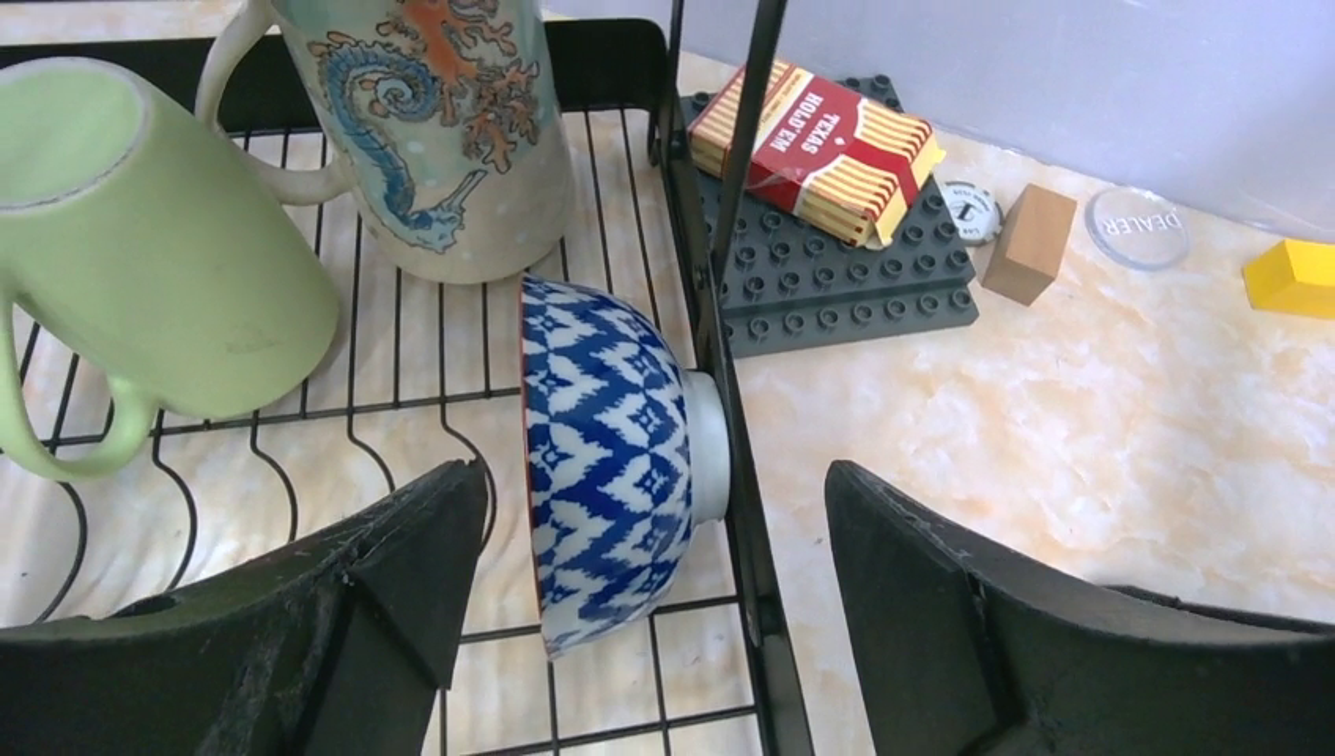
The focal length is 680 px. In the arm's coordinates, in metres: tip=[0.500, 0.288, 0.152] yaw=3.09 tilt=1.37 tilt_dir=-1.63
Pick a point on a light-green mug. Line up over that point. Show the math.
Light-green mug: pixel (142, 237)
Spot straight below the gripper: (647, 508)
Offset right in the image ≈ -0.142 m
Offset up in the image ≈ 0.074 m
Image right, in the arm's axes = (cos(yaw), sin(yaw)) = (cos(3.09), sin(3.09)) = (-0.999, 0.052)
Image up, in the arm's axes = (-sin(yaw), cos(yaw)) = (-0.052, -0.999)
Move = offset right · image right + offset up · image up = -0.142 · (-0.999, 0.052) + 0.074 · (-0.052, -0.999) = (0.138, -0.081) m
Goal = tip + move = (0.500, 0.288) + (0.138, -0.081) = (0.638, 0.207) m
Distance to move = √(0.138² + (-0.081)²) = 0.160 m
Already lined up (within 0.02 m)? 0.160 ≥ 0.02, so no
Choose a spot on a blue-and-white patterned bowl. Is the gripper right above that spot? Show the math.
Blue-and-white patterned bowl: pixel (608, 457)
Spot straight below the gripper: (647, 508)
Offset right in the image ≈ -0.010 m
Offset up in the image ≈ 0.010 m
Image right, in the arm's axes = (cos(yaw), sin(yaw)) = (cos(3.09), sin(3.09)) = (-0.999, 0.052)
Image up, in the arm's axes = (-sin(yaw), cos(yaw)) = (-0.052, -0.999)
Move = offset right · image right + offset up · image up = -0.010 · (-0.999, 0.052) + 0.010 · (-0.052, -0.999) = (0.009, -0.011) m
Goal = tip + move = (0.500, 0.288) + (0.009, -0.011) = (0.509, 0.277) m
Distance to move = √(0.009² + (-0.011)²) = 0.014 m
Lined up (within 0.02 m)? 0.014 < 0.02, so yes
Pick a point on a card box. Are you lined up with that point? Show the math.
Card box: pixel (819, 151)
Spot straight below the gripper: (647, 508)
Offset right in the image ≈ 0.076 m
Offset up in the image ≈ 0.181 m
Image right, in the arm's axes = (cos(yaw), sin(yaw)) = (cos(3.09), sin(3.09)) = (-0.999, 0.052)
Image up, in the arm's axes = (-sin(yaw), cos(yaw)) = (-0.052, -0.999)
Move = offset right · image right + offset up · image up = 0.076 · (-0.999, 0.052) + 0.181 · (-0.052, -0.999) = (-0.085, -0.177) m
Goal = tip + move = (0.500, 0.288) + (-0.085, -0.177) = (0.415, 0.111) m
Distance to move = √((-0.085)² + (-0.177)²) = 0.196 m
Lined up (within 0.02 m)? 0.196 ≥ 0.02, so no
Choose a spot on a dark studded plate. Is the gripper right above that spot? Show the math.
Dark studded plate: pixel (835, 276)
Spot straight below the gripper: (647, 508)
Offset right in the image ≈ 0.083 m
Offset up in the image ≈ 0.131 m
Image right, in the arm's axes = (cos(yaw), sin(yaw)) = (cos(3.09), sin(3.09)) = (-0.999, 0.052)
Image up, in the arm's axes = (-sin(yaw), cos(yaw)) = (-0.052, -0.999)
Move = offset right · image right + offset up · image up = 0.083 · (-0.999, 0.052) + 0.131 · (-0.052, -0.999) = (-0.090, -0.127) m
Goal = tip + move = (0.500, 0.288) + (-0.090, -0.127) = (0.410, 0.161) m
Distance to move = √((-0.090)² + (-0.127)²) = 0.156 m
Lined up (within 0.02 m)? 0.156 ≥ 0.02, so no
